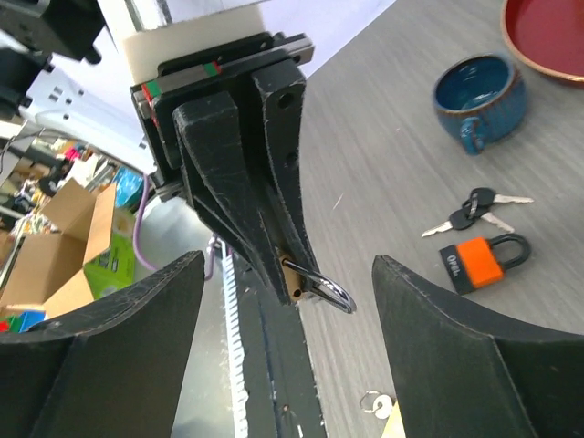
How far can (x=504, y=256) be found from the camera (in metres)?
0.325

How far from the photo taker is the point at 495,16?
0.456 metres

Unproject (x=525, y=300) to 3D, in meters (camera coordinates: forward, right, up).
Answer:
(0.300, 0.197, -0.070)

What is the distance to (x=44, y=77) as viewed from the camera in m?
0.393

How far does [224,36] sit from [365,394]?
340mm

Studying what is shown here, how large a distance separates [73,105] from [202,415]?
1.389 ft

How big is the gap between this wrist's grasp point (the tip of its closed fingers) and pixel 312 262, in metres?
0.049

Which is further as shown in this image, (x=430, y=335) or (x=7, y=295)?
(x=7, y=295)

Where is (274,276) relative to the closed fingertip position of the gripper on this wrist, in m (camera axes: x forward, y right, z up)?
(0.041, -0.007, -0.013)

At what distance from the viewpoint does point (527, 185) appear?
340mm

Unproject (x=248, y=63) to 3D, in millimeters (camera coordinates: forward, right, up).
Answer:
(140, -18, 61)

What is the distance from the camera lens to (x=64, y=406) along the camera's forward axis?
62 millimetres

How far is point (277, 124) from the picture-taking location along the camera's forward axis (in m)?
0.153

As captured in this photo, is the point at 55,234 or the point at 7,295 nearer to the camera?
the point at 7,295

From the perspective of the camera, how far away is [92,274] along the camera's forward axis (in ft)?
2.316

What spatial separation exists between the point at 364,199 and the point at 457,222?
0.423ft

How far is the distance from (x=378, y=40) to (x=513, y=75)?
31.8 centimetres

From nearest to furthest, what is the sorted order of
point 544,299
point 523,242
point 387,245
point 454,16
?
point 544,299 → point 523,242 → point 387,245 → point 454,16

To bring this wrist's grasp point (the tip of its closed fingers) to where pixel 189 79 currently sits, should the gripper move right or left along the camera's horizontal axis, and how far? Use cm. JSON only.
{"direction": "left", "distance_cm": 3.6}

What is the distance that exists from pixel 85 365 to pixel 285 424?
1.270 feet

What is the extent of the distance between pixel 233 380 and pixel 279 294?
0.331 m

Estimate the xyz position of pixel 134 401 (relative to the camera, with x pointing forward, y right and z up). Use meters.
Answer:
(0.084, -0.038, -0.043)

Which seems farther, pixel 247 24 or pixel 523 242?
pixel 523 242

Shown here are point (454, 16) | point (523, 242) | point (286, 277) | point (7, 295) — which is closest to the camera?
point (286, 277)

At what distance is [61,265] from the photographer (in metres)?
0.828

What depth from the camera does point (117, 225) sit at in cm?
82.4

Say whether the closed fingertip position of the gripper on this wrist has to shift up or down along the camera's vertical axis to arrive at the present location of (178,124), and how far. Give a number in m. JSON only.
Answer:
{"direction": "up", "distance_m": 0.052}
